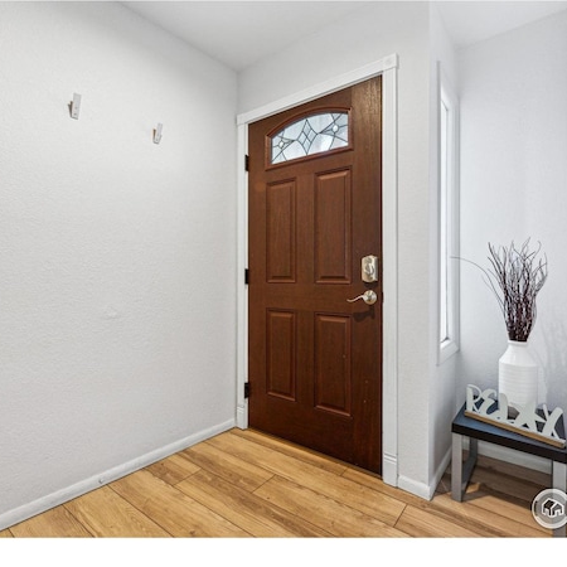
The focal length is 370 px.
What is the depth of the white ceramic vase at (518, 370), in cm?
175.2
